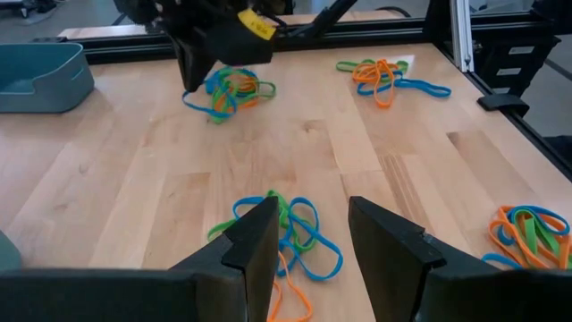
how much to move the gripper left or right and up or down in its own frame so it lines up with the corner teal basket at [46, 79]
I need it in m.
left 0.320 m / up 0.032 m
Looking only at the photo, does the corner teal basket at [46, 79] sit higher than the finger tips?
yes
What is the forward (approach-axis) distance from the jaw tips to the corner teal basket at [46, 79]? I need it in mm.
284 mm
